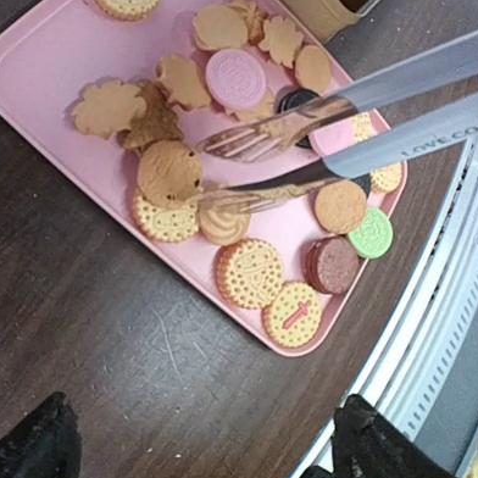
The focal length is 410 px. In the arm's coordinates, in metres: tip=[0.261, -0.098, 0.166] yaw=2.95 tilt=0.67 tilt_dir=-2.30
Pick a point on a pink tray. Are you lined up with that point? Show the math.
Pink tray: at (62, 48)
Going straight down, the gripper lands at: (108, 324)
Gap right in the picture: about -0.040 m
Gap up in the picture: about 0.174 m
Picture right, in the arm's axes = (cos(yaw), sin(yaw)) = (cos(2.95), sin(2.95)) = (-0.982, 0.190)
Picture up, in the arm's axes = (-sin(yaw), cos(yaw)) = (-0.190, -0.982)
Move = gap right * picture right + gap up * picture up = -0.040 * (-0.982, 0.190) + 0.174 * (-0.190, -0.982) = (0.006, -0.178) m
New position = tip + move = (0.261, -0.098) + (0.006, -0.178) = (0.267, -0.276) m
Length of the move = sqrt(0.006^2 + (-0.178)^2) = 0.178 m
Lined up (within 0.02 m)? 0.178 >= 0.02, so no
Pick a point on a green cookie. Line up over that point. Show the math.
Green cookie: at (371, 239)
Going straight down, the gripper lands at: (108, 324)
Gap right in the picture: about 0.200 m
Gap up in the picture: about 0.056 m
Picture right, in the arm's axes = (cos(yaw), sin(yaw)) = (cos(2.95), sin(2.95)) = (-0.982, 0.190)
Picture up, in the arm's axes = (-sin(yaw), cos(yaw)) = (-0.190, -0.982)
Move = gap right * picture right + gap up * picture up = 0.200 * (-0.982, 0.190) + 0.056 * (-0.190, -0.982) = (-0.207, -0.017) m
New position = tip + move = (0.261, -0.098) + (-0.207, -0.017) = (0.054, -0.115) m
Length of the move = sqrt((-0.207)^2 + (-0.017)^2) = 0.208 m
Already lined up (within 0.02 m)? 0.208 >= 0.02, so no
